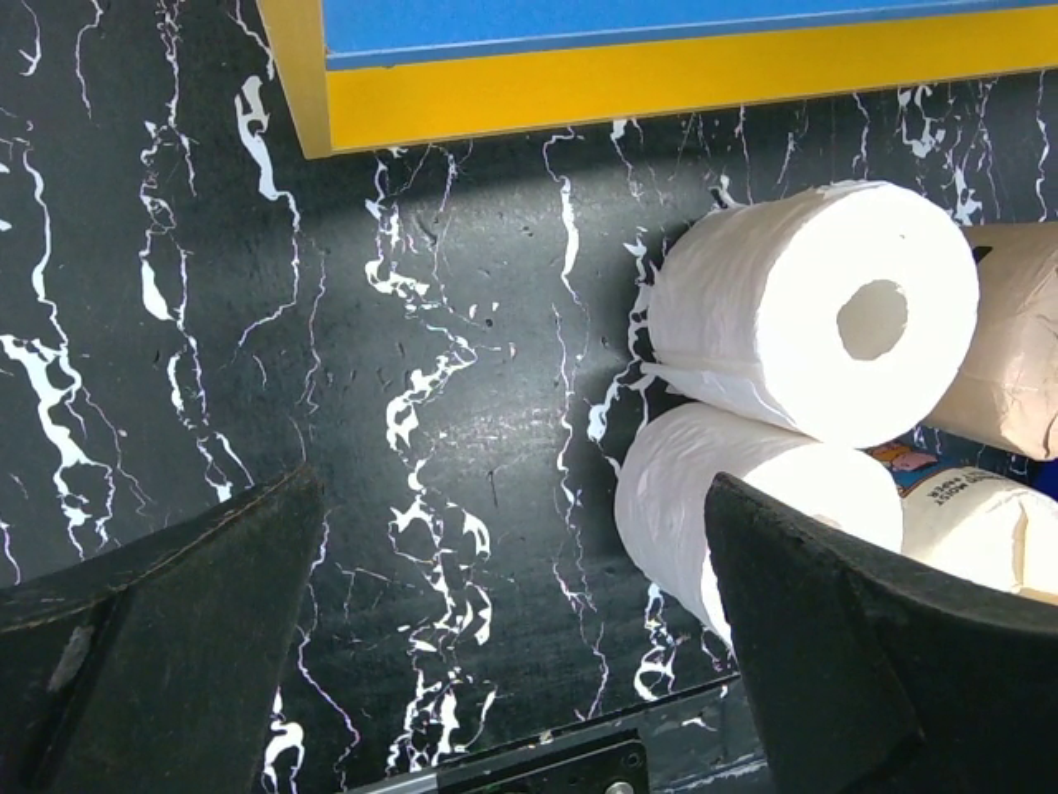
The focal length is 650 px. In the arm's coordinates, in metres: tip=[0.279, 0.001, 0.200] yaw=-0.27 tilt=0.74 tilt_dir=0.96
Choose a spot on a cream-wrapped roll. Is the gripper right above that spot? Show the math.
Cream-wrapped roll: pixel (1000, 401)
Spot straight below the gripper: (409, 374)
Error right in the image ≈ 0.253 m
Error up in the image ≈ -0.006 m
Image right, in the arm's axes = (cos(yaw), sin(yaw)) = (cos(-0.27), sin(-0.27)) = (0.964, -0.267)
Image up, in the arm's axes = (-sin(yaw), cos(yaw)) = (0.267, 0.964)
Move = error right × image right + error up × image up = 0.253 × (0.964, -0.267) + (-0.006) × (0.267, 0.964) = (0.242, -0.073) m
Target = tip + move = (0.279, 0.001) + (0.242, -0.073) = (0.521, -0.072) m
Length of the move = √(0.242² + (-0.073)²) = 0.253 m
Lined up (within 0.02 m)? 0.253 ≥ 0.02, so no
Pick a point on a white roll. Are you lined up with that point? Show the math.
White roll: pixel (814, 313)
Spot straight below the gripper: (409, 374)
Error right in the image ≈ 0.150 m
Error up in the image ≈ 0.034 m
Image right, in the arm's axes = (cos(yaw), sin(yaw)) = (cos(-0.27), sin(-0.27)) = (0.964, -0.267)
Image up, in the arm's axes = (-sin(yaw), cos(yaw)) = (0.267, 0.964)
Move = error right × image right + error up × image up = 0.150 × (0.964, -0.267) + 0.034 × (0.267, 0.964) = (0.154, -0.007) m
Target = tip + move = (0.279, 0.001) + (0.154, -0.007) = (0.433, -0.006) m
Length of the move = √(0.154² + (-0.007)²) = 0.154 m
Lined up (within 0.02 m)? 0.154 ≥ 0.02, so no
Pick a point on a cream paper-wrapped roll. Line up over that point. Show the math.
Cream paper-wrapped roll: pixel (979, 525)
Spot straight below the gripper: (409, 374)
Error right in the image ≈ 0.238 m
Error up in the image ≈ -0.060 m
Image right, in the arm's axes = (cos(yaw), sin(yaw)) = (cos(-0.27), sin(-0.27)) = (0.964, -0.267)
Image up, in the arm's axes = (-sin(yaw), cos(yaw)) = (0.267, 0.964)
Move = error right × image right + error up × image up = 0.238 × (0.964, -0.267) + (-0.060) × (0.267, 0.964) = (0.213, -0.121) m
Target = tip + move = (0.279, 0.001) + (0.213, -0.121) = (0.492, -0.120) m
Length of the move = √(0.213² + (-0.121)²) = 0.245 m
Already lined up (within 0.02 m)? 0.245 ≥ 0.02, so no
